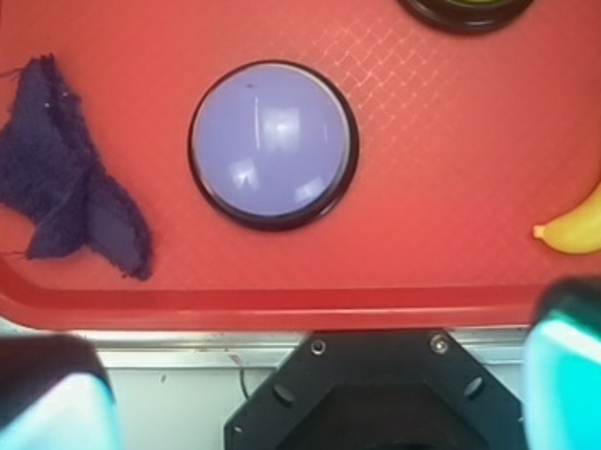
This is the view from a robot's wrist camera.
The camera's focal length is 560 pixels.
How far away from the viewer does the purple button seen at x=271, y=137 sit in centimetres? Number only. Answer: 26.0
How far away from the viewer does the dark navy-purple knitted cloth seen at x=60, y=176 sit in centimetres? Number only. Answer: 28.0
How far away from the viewer does point x=500, y=230 sit in centimetres? Number only. Answer: 28.9
How far away from the viewer does point x=561, y=197 sit in centimetres? Number only. Answer: 28.8
How far away from the viewer does point x=327, y=251 sit in centimetres? Number only. Answer: 29.3
